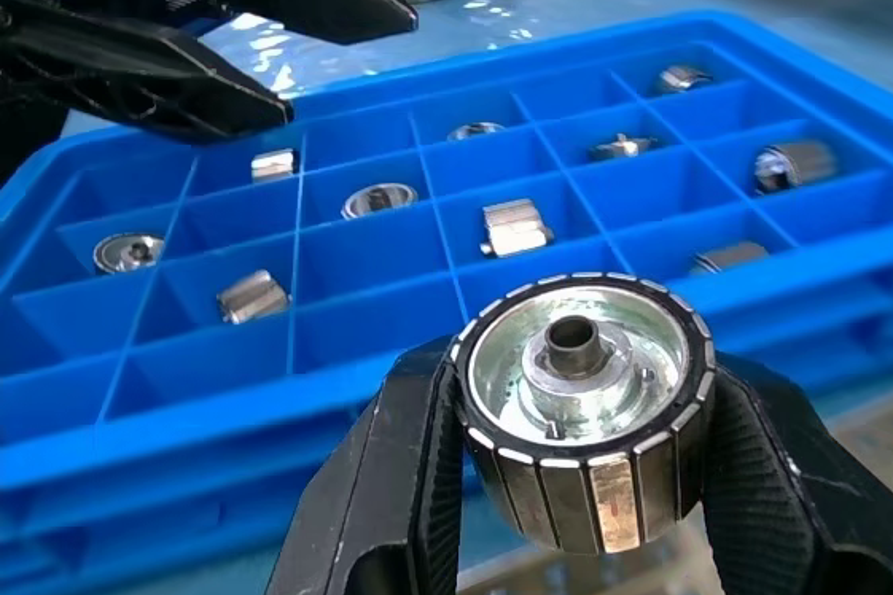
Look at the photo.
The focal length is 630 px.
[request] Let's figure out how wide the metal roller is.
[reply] 3.1cm
